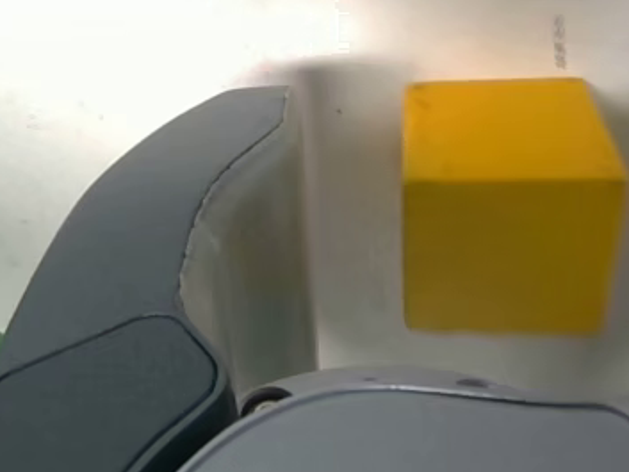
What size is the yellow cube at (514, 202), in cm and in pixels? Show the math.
Physical span ≈ 5.4 cm
Edges: (514, 81), (514, 332)
Span in pixels = 332 - 81 = 251 px
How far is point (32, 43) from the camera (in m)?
0.169
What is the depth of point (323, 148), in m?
0.174
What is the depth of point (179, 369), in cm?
7.0
